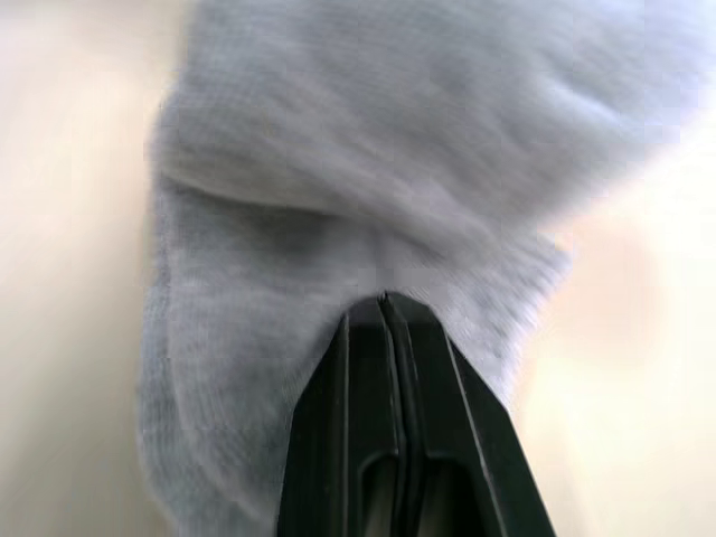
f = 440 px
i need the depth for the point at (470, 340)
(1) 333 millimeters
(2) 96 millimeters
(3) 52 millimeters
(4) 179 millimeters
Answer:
2
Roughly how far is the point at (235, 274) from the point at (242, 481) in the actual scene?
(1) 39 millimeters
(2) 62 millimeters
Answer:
1
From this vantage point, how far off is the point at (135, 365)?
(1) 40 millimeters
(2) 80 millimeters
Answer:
2
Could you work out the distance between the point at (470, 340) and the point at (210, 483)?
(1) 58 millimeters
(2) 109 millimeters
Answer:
1
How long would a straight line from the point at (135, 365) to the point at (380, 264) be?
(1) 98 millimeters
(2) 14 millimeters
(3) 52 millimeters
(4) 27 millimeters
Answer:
3
